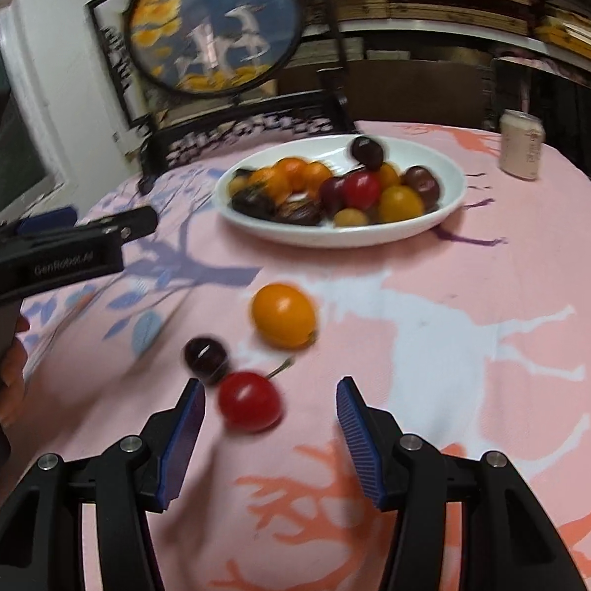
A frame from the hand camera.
Tell me if the orange-yellow fruit at (285, 315) would slide into a 0.7 inches opening without touching the sides. (yes/no)

No.

Depth comparison between the red cherry at (250, 401) and the dark cherry at (205, 356): which is farther?

dark cherry

How far from the camera would you say the orange-yellow fruit at (285, 315) is (inches)? No need to be exact.

7

Tell me the distance between the red cherry at (250, 401) and the orange-yellow fruit at (285, 315). [inches] No need to be exact.

2

